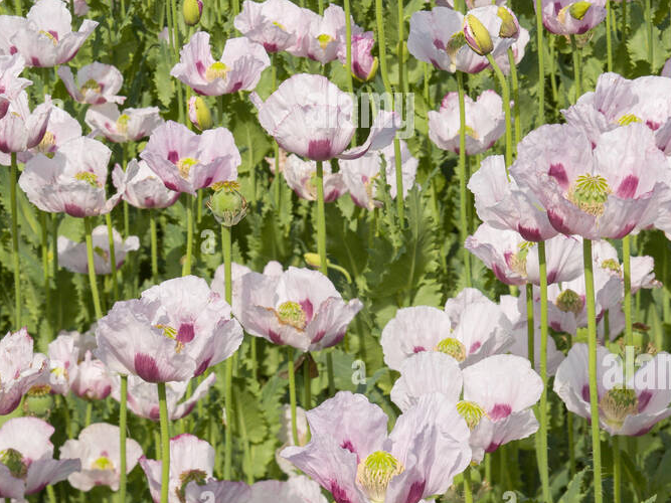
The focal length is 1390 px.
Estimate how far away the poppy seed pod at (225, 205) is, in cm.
241.2
